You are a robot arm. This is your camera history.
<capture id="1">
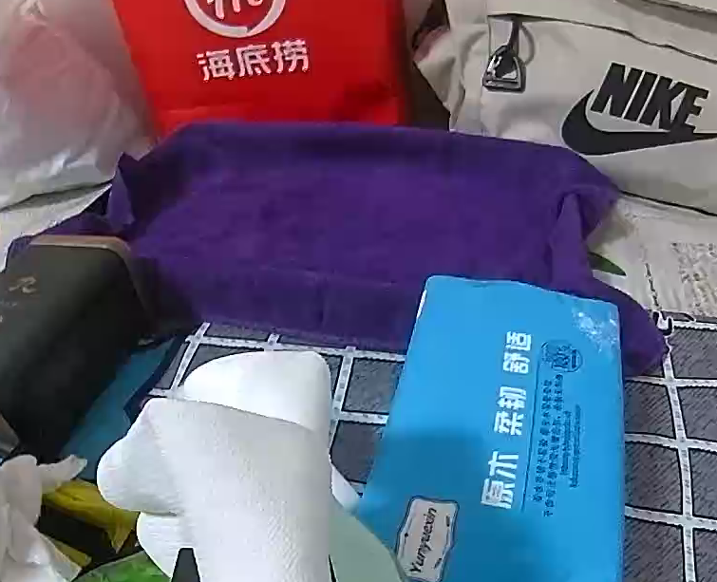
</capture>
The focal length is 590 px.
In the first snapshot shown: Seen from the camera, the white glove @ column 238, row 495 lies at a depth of 9.1 cm.
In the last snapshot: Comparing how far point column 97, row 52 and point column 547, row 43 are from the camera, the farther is point column 97, row 52.
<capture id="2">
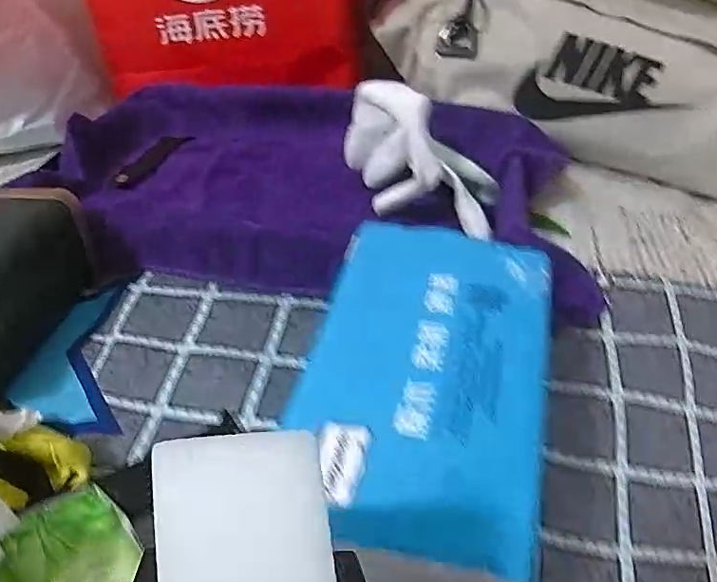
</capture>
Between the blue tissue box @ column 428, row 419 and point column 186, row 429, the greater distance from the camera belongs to point column 186, row 429.
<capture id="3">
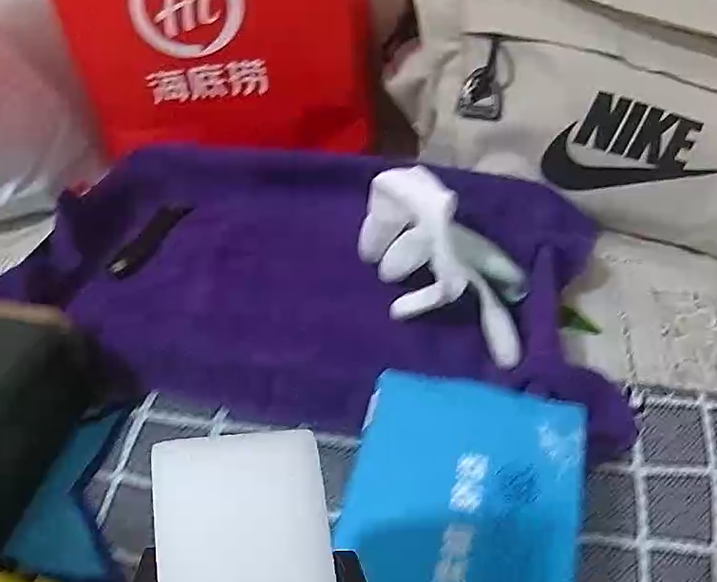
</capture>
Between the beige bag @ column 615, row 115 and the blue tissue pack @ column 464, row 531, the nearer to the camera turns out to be the blue tissue pack.
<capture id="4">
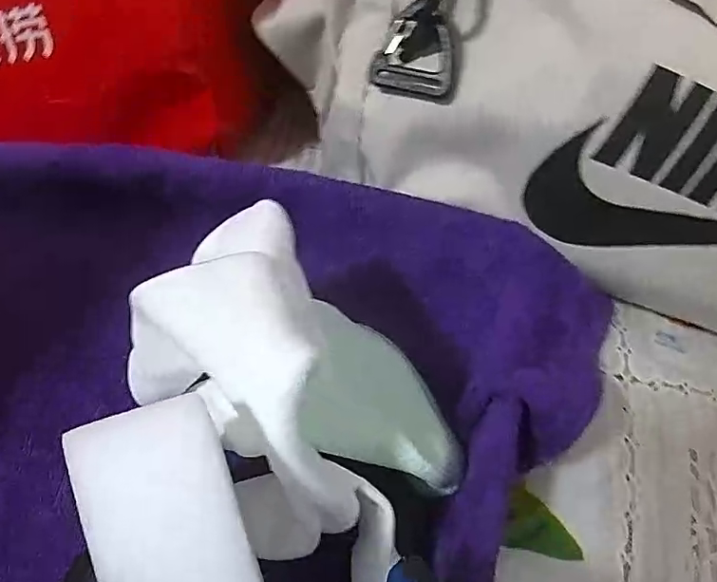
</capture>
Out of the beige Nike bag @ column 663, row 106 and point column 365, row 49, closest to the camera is the beige Nike bag @ column 663, row 106.
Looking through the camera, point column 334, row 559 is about 15.3 cm away.
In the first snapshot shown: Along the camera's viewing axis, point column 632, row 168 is 41.1 cm out.
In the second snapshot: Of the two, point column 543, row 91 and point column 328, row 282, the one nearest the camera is point column 328, row 282.
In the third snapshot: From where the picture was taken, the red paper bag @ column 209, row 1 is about 38.0 cm away.
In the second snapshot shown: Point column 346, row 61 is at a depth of 47.2 cm.
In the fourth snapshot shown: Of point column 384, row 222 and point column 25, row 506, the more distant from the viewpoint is point column 384, row 222.
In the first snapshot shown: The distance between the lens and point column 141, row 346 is 31.9 cm.
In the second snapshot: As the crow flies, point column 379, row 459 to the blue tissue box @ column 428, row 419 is 2.1 cm.
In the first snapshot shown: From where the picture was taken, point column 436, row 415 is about 19.7 cm away.
